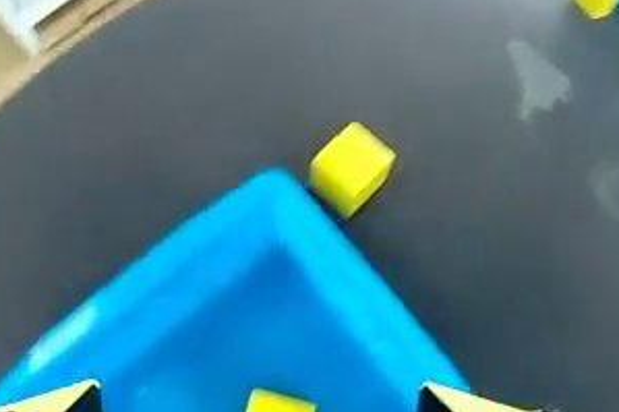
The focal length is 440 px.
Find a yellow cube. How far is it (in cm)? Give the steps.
Position in the image: (355, 160)
Endpoints: (327, 144), (373, 191)
Size in pixels = sqrt((373 - 327)^2 + (191 - 144)^2) = 66 px
Physical size ≈ 3.4 cm
Depth = focal length * physical size / size in pixels = 440 * 3.4 / 66 = 22.7 cm
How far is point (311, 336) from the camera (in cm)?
22.2
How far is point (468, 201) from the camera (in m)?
0.234
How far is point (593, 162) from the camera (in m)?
0.231
